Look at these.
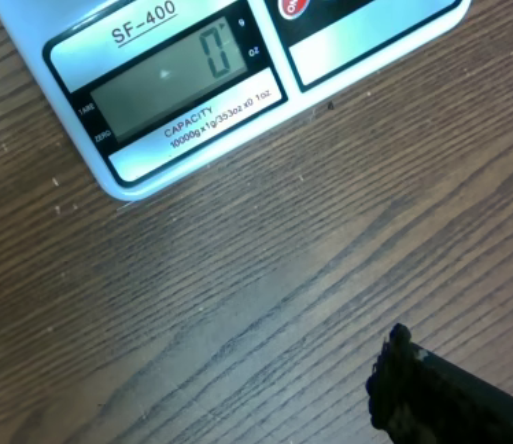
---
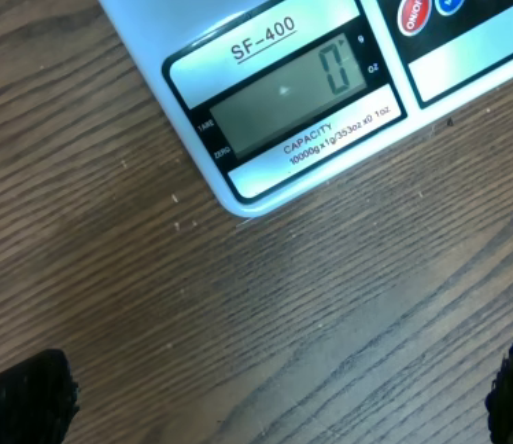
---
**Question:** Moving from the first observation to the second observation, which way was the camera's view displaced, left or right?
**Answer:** Left.

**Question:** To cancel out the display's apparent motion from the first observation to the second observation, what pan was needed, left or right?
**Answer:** Right.

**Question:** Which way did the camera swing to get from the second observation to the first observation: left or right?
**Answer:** Right.

